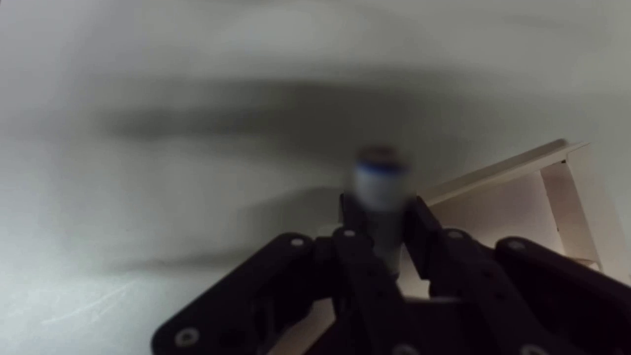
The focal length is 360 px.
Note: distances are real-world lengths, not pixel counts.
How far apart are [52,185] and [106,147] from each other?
3.0 cm

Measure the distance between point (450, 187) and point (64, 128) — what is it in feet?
0.773

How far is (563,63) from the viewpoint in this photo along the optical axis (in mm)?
320

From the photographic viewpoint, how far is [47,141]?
179 millimetres

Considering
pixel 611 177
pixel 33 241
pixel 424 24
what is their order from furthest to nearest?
pixel 611 177 > pixel 424 24 > pixel 33 241

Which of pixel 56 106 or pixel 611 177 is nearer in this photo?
pixel 56 106

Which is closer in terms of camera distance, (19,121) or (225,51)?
(19,121)

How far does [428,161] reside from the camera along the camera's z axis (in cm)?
25.9

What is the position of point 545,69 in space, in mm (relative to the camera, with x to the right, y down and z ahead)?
(196, -94, 311)

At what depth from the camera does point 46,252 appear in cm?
17.5

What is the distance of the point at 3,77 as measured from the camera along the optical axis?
0.575 feet

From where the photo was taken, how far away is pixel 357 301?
8.7 cm

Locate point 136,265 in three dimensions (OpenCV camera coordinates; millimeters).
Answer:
(-94, 45, 188)

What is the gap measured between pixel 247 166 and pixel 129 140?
6.4cm

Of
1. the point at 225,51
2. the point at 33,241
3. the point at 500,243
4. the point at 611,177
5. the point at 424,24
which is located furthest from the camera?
the point at 611,177

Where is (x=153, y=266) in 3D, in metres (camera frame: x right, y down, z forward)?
(-0.087, 0.046, 0.191)

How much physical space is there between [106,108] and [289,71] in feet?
0.345

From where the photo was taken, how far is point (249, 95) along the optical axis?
0.712 feet

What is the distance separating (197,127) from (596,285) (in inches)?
7.42

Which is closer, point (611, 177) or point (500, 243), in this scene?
point (500, 243)

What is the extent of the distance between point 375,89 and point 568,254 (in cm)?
20.2

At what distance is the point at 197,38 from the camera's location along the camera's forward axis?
0.210 metres

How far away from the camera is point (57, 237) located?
0.581 feet
